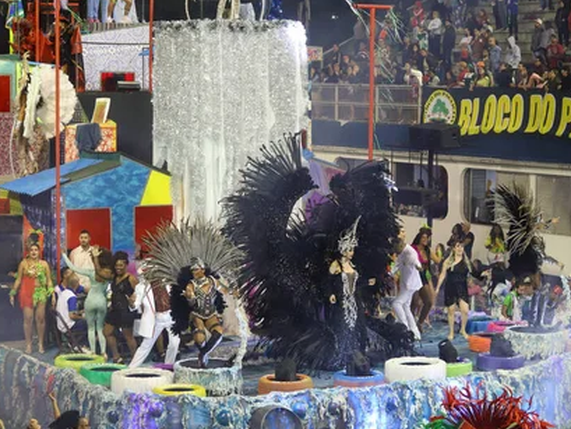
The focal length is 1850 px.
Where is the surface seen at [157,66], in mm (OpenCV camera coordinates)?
(-1461, -1684, 20976)

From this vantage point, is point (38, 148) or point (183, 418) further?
point (38, 148)

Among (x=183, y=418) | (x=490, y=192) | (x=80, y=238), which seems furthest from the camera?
(x=490, y=192)

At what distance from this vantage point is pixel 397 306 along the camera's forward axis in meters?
20.2

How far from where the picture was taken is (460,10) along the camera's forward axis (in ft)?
96.6

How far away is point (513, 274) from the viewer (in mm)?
20661

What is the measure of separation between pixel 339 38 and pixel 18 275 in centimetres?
1336

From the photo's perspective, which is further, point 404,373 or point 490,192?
point 490,192

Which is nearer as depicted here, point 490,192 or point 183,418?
point 183,418

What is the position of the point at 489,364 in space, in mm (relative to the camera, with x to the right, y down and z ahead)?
(2087, 1530, 18995)

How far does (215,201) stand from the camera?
2085cm

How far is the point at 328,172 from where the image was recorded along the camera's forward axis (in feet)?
74.9

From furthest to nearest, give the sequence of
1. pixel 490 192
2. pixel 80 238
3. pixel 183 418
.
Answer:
1. pixel 490 192
2. pixel 80 238
3. pixel 183 418

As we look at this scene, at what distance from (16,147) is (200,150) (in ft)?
12.0

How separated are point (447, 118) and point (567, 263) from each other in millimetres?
3088

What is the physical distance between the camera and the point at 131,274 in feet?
68.0

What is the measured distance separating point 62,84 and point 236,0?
2732 mm

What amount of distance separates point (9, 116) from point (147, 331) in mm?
6441

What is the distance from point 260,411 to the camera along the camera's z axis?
1695cm

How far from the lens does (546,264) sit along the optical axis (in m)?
24.9

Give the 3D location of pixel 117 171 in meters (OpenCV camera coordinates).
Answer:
(-1.96, -0.51, 21.53)

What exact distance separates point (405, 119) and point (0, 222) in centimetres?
854

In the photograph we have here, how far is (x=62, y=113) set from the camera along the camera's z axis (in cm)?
2240
